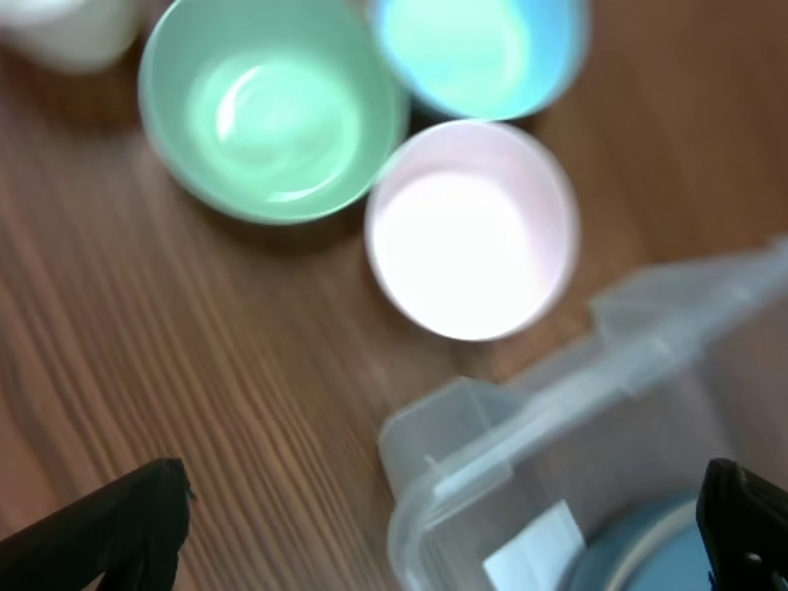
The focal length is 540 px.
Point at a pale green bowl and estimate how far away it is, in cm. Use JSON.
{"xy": [273, 97], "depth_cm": 30.1}
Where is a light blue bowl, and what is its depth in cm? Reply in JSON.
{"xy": [485, 54], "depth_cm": 33.9}
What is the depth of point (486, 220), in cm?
33.5
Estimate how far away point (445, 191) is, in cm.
32.2
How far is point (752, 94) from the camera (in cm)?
42.1
